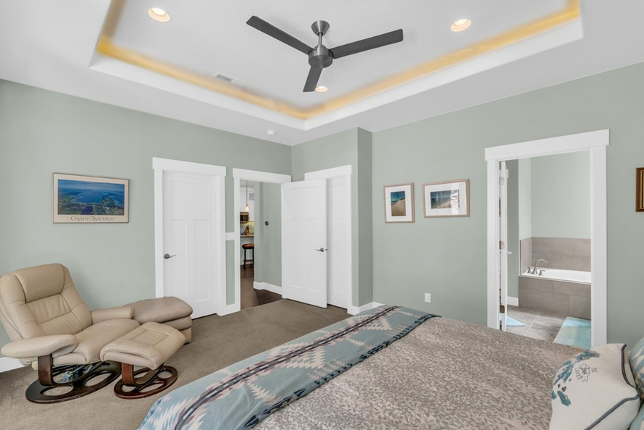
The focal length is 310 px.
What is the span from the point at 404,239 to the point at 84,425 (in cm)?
373

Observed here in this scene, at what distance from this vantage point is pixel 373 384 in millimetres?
1461

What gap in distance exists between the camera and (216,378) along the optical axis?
1466 mm

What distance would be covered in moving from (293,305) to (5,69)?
13.8 ft

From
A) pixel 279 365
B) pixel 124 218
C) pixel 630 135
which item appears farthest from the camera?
pixel 124 218

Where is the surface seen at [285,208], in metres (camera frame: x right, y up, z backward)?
(-0.63, 0.12, -5.27)

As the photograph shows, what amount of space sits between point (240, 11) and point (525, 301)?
17.3 feet

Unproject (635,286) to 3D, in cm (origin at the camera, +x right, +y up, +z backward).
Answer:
(271, -62, -271)

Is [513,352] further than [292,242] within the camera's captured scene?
No

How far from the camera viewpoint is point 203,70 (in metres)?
3.17

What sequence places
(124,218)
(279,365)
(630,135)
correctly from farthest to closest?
(124,218)
(630,135)
(279,365)

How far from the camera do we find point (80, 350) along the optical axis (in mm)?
2301

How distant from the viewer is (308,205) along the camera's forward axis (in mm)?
4911

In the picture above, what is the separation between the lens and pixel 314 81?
8.60 ft

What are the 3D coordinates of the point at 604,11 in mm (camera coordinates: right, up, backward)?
(1833, 1324, -2042)

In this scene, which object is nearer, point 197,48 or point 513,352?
point 513,352

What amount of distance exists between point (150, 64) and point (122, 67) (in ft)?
0.95

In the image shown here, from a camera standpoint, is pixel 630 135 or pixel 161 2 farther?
pixel 630 135

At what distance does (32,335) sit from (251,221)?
7.55 metres

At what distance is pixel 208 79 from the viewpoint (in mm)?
3379

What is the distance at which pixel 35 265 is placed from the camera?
2928mm

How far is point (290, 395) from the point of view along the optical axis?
1.31 m

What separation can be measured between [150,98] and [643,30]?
14.0 ft
